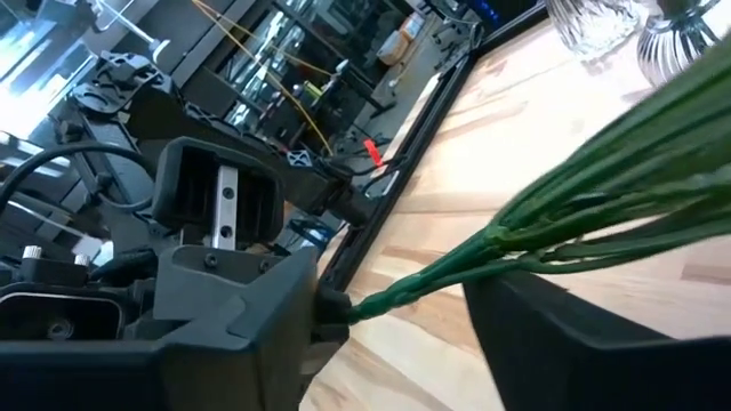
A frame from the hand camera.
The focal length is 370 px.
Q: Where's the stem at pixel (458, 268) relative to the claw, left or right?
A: Right
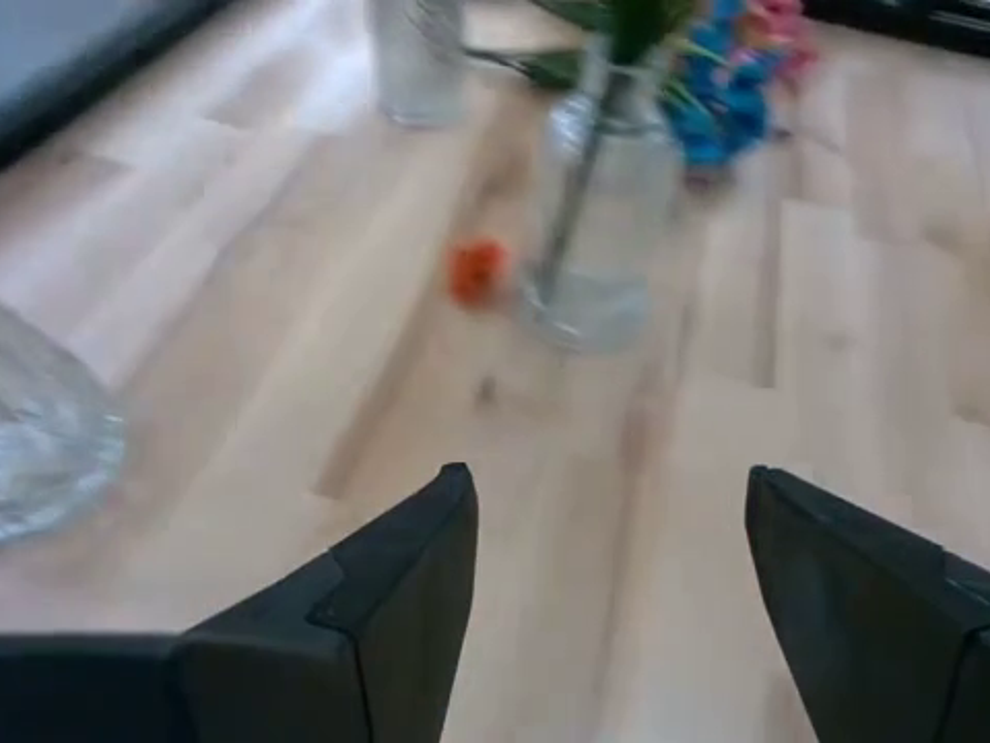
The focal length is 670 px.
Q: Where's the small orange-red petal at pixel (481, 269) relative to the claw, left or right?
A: Left
